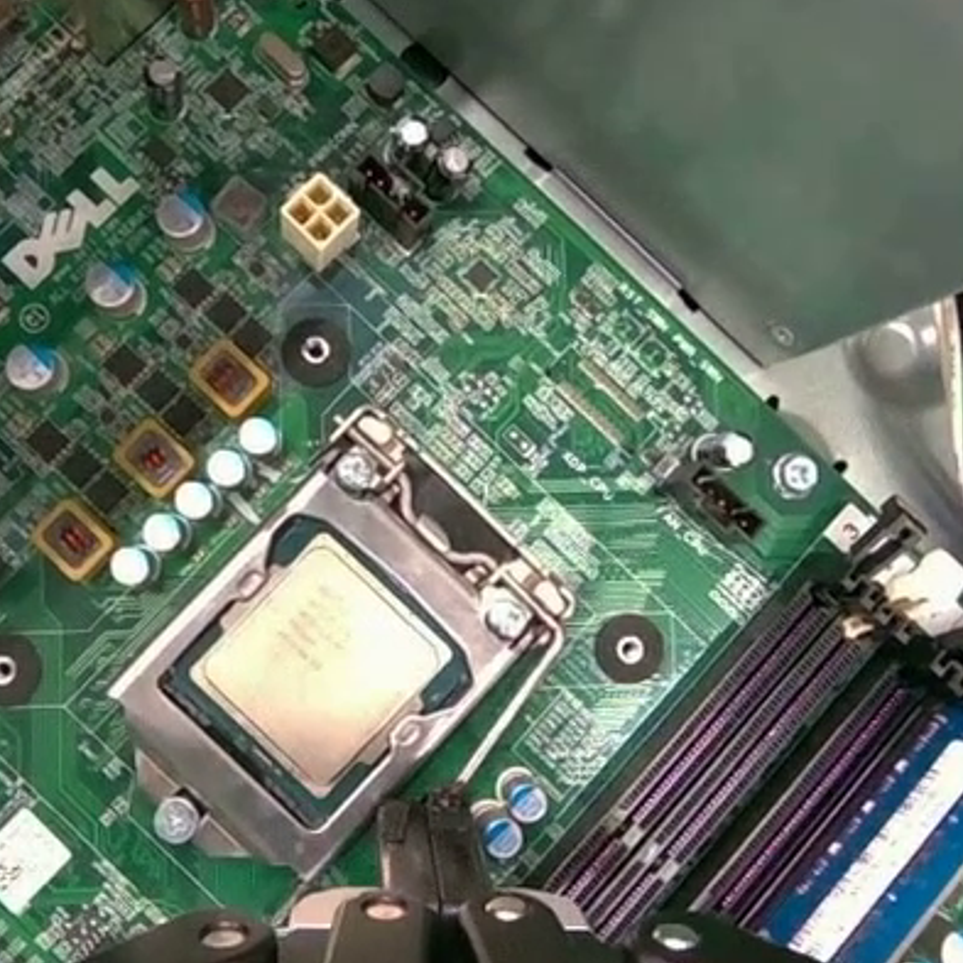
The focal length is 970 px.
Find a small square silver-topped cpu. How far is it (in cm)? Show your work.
Position in the image: (324, 660)
Edges: (257, 738), (395, 595)
Apparent size = sqrt((395 - 257)^2 + (738 - 595)^2) = 199 px
True size: about 3.2 cm
Distance from the camera = focal length * true size / apparent size = 970 * 3.2 / 199 = 15.6 cm
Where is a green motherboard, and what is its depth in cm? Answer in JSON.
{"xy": [535, 373], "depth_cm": 17.3}
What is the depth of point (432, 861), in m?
0.135
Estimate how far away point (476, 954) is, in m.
0.101
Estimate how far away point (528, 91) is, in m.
0.171
